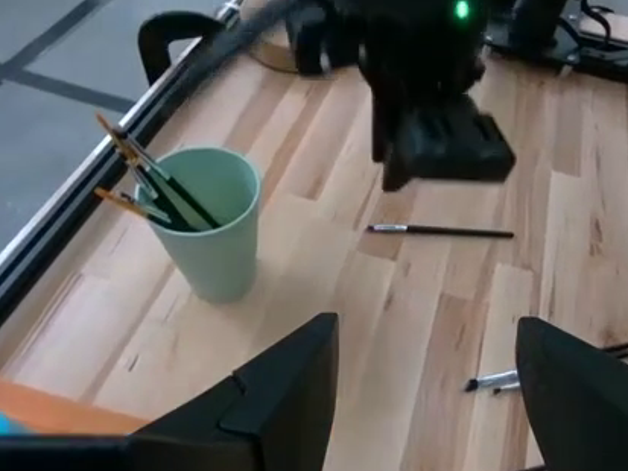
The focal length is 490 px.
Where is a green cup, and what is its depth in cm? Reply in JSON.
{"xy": [212, 254], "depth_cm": 34.2}
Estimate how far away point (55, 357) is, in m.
0.361
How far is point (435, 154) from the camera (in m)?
0.230
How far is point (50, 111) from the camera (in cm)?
171.5
